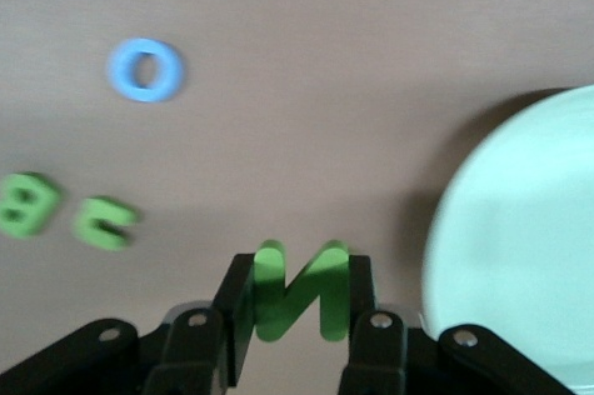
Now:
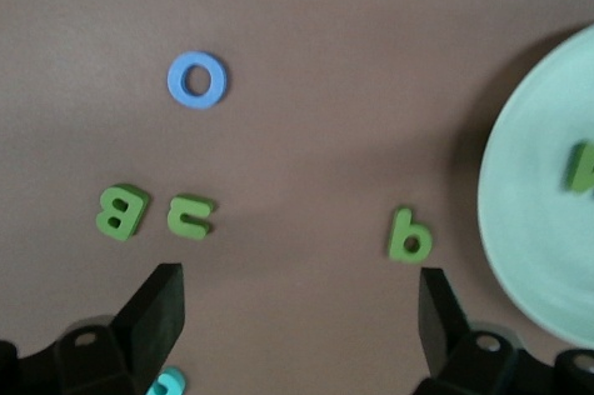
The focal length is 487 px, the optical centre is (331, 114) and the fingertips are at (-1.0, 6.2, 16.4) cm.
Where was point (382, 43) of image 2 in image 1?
[351, 70]
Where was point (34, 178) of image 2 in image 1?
out of view
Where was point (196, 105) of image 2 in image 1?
[140, 98]
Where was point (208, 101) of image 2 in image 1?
[153, 96]
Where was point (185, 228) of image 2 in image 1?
[97, 234]
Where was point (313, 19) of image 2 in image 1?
[285, 29]
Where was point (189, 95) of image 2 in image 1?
[133, 85]
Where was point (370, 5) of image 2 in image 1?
[346, 28]
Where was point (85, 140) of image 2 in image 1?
[0, 116]
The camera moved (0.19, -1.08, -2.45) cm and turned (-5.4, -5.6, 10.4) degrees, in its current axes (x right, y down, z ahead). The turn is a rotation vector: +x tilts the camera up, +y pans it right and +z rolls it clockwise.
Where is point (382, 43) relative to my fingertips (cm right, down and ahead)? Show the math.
Match in image 1: (351, 70)
Lens distortion: small
Corrected for the turn = (351, 70) rotated by (5.4, 5.6, -10.4) degrees = (387, 16)
Disparity in y = 16 − 43 = -27 px
Pixels from centre = 16 − 114 = -98 px
Depth = (focal length × move down − pixels from centre × move ahead) / disparity = (487 × (-1.08) − (-98) × (-2.45)) / (-27) = (-525.96 − 240.1) / (-27) = -766.06 / (-27) = 28.4 cm
Right of the camera = (x − centre x) × depth / focal length = (382 − 331) × 28.4 / 487 = 3.0 cm
Down from the camera = (y − centre y) × depth / focal length = (43 − 114) × 28.4 / 487 = -4.1 cm
Offset = (right, down, depth) − fingertips = (3.0, -4.1, 28.4) − (-1.0, 6.2, 16.4) = (4.0, -10.3, 12.0) cm
Is that point where the fingertips would close? no
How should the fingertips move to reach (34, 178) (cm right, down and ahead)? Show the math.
Match in image 1: out of view, so can't triangulate
Depth ≈ 29.5 cm
Right of the camera ≈ -18.2 cm
Down from the camera ≈ 3.9 cm
Offset = (right, down, depth) − fingertips = (-18.2, 3.9, 29.5) − (-1.0, 6.2, 16.4) = (-17.2, -2.3, 13.1) cm
Is that point where the fingertips would close? no
